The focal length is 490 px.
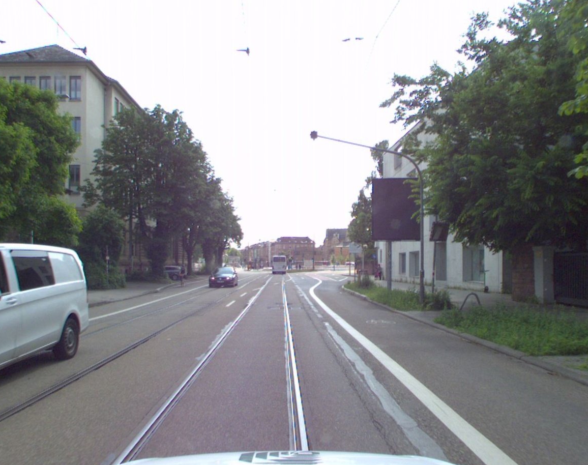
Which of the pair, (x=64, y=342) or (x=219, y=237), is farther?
(x=219, y=237)

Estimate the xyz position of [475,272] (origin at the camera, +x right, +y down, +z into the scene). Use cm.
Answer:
(1068, 244, 2976)

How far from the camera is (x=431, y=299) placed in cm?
1828

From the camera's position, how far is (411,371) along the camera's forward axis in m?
7.14

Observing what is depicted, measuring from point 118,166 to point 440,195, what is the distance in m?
31.4

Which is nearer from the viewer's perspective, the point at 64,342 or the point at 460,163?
the point at 64,342

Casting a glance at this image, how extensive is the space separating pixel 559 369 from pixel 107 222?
1107 inches

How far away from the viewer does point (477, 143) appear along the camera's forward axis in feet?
49.6

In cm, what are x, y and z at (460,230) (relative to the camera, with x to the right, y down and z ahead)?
(664, -4, 2031)

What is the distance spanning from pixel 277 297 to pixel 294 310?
21.1 feet

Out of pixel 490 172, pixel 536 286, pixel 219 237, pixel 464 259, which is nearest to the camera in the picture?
pixel 490 172

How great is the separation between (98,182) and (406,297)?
33304mm

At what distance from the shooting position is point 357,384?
6.31 meters

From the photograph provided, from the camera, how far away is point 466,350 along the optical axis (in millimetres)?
9130

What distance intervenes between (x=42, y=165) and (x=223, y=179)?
139 ft

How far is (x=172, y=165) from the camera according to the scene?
42692 mm

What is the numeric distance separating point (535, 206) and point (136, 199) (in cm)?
3148

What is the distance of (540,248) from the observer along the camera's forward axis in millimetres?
17597

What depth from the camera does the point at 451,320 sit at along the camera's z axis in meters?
12.8

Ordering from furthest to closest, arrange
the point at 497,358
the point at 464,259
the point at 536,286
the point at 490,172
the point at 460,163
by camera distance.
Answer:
the point at 464,259 → the point at 536,286 → the point at 460,163 → the point at 490,172 → the point at 497,358

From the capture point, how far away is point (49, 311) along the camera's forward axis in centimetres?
716

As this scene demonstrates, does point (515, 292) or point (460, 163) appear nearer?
point (460, 163)

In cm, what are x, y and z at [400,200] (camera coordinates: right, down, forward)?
(517, -152, 2500)
